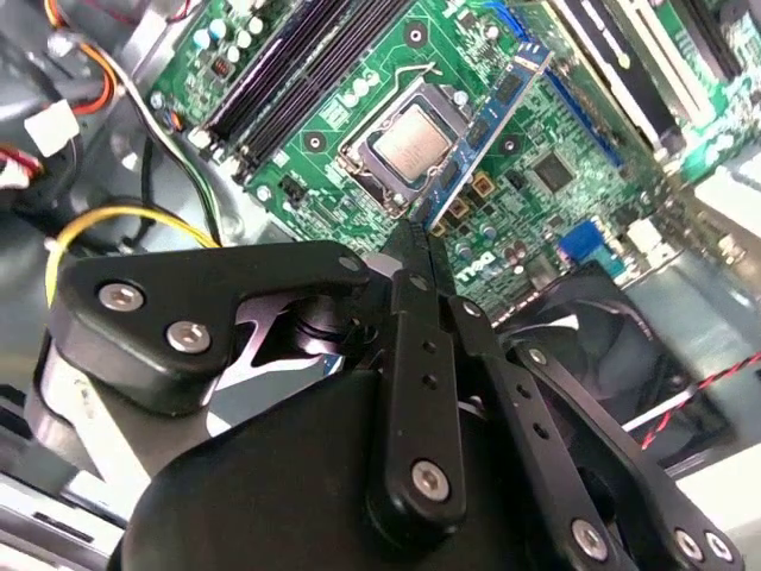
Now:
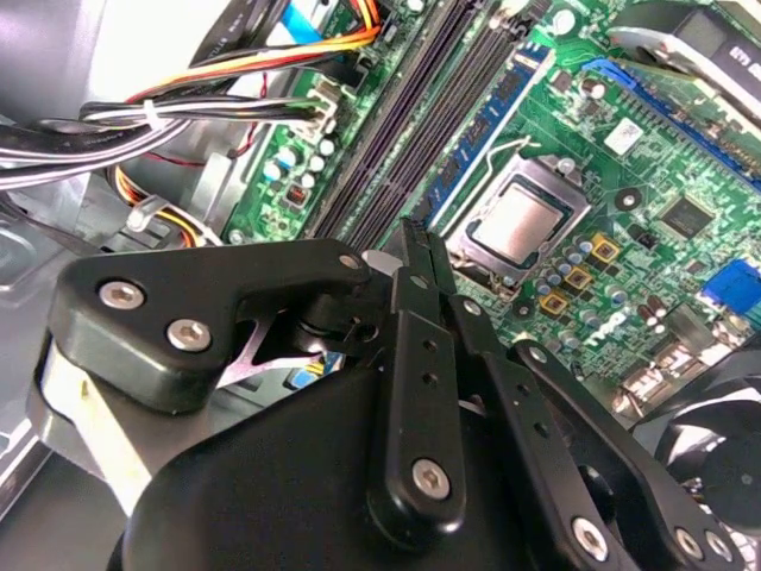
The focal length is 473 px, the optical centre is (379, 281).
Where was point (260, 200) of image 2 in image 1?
[187, 69]
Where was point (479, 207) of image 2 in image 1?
[382, 120]
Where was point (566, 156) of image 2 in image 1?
[462, 90]
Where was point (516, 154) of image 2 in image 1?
[420, 77]
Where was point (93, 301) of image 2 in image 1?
on the gripper
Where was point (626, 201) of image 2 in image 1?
[506, 146]
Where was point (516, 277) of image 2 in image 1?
[406, 197]
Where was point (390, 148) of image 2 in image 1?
[313, 45]
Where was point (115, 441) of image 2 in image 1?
on the gripper
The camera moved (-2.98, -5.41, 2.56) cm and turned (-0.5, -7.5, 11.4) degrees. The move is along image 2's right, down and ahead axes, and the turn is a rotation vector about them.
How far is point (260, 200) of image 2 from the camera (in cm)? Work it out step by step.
Same point in image 1: (187, 69)
Lens distortion: small
With the camera's turn undone = (187, 69) rotated by (0.5, 7.5, -11.4) degrees = (219, 109)
Parallax in y = 109 − 200 = -91 px
Pixels from centre = 109 − 281 = -172 px
Depth = (focal length × move down − pixels from centre × move ahead) ÷ parallax = (473 × (-5.41) − (-172) × 2.56) ÷ (-91) = (-2558.93 − (-440.32)) ÷ (-91) = -2118.61 ÷ (-91) = 23.3 cm
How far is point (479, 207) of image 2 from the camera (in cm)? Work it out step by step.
Same point in image 1: (382, 120)
Lens distortion: small
With the camera's turn undone = (382, 120) rotated by (0.5, 7.5, -11.4) degrees = (411, 111)
Parallax in y = 111 − 207 = -96 px
Pixels from centre = 111 − 281 = -170 px
Depth = (focal length × move down − pixels from centre × move ahead) ÷ parallax = (473 × (-5.41) − (-170) × 2.56) ÷ (-96) = (-2558.93 − (-435.2)) ÷ (-96) = -2123.73 ÷ (-96) = 22.1 cm
